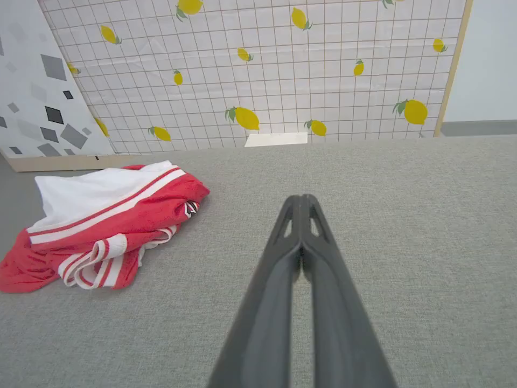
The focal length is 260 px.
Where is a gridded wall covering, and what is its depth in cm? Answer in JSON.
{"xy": [210, 71], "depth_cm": 84.9}
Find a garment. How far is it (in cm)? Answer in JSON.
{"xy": [117, 209], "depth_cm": 25.4}
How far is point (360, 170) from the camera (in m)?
0.36
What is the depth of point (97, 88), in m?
0.89
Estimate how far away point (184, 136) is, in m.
1.00
